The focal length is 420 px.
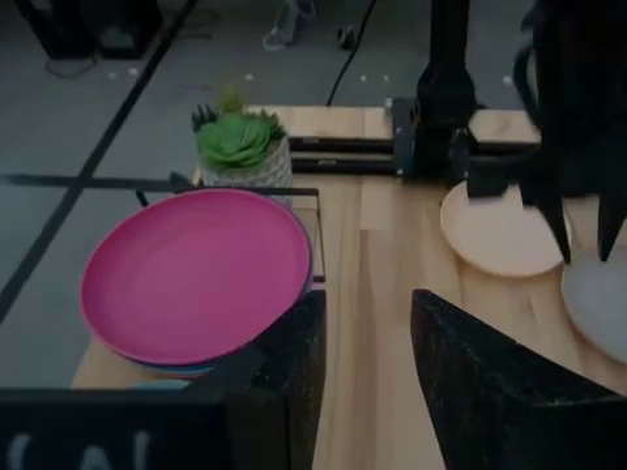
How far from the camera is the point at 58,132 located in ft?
7.029

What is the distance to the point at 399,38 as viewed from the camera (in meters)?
2.543

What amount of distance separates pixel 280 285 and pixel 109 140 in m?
2.026

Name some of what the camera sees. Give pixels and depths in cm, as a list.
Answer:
- magenta plate [199,273]: 39.0 cm
- plant [237,137]: 54.2 cm

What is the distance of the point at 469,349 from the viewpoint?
0.232 feet

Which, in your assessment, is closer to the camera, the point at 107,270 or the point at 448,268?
the point at 107,270

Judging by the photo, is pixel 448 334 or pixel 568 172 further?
pixel 568 172

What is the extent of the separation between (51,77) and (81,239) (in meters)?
1.288

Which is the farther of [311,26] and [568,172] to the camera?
[311,26]

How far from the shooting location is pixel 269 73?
235.7 cm

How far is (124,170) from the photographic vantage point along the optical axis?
194.8 cm

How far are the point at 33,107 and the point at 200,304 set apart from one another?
2.465 m

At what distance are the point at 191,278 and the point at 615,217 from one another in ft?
1.200

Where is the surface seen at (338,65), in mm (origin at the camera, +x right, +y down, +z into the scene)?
(145, -951, 2379)

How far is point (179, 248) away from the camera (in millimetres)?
411

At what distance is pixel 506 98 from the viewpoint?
213.2 centimetres

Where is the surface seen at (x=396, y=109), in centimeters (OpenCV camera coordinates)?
(15.4, -23.4, 77.8)

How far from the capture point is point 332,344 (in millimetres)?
528
